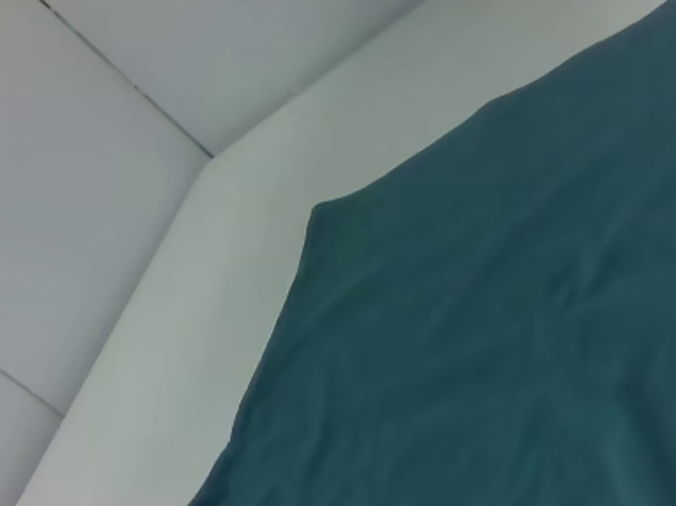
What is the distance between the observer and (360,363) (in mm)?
641

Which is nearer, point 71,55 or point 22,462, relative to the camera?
point 22,462

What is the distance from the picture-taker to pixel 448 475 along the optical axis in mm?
500

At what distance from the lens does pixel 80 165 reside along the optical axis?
1163 millimetres

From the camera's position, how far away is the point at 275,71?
1.162m

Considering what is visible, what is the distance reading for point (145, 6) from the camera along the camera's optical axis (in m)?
1.145

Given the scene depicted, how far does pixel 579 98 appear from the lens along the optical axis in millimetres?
663

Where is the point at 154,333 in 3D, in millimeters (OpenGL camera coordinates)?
(-172, -75, -996)

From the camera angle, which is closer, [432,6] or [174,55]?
[432,6]

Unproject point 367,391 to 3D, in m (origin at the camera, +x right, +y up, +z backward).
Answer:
(0.017, -0.080, -0.612)

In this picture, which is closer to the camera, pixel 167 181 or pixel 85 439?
pixel 85 439

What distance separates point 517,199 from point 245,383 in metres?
0.246

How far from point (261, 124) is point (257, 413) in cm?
56.4

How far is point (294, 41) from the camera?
3.686 ft

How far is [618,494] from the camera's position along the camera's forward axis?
41.0 centimetres

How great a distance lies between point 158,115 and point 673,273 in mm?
866

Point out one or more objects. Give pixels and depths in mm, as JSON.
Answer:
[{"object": "blue shirt", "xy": [570, 453], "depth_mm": 446}]

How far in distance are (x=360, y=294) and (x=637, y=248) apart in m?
0.234
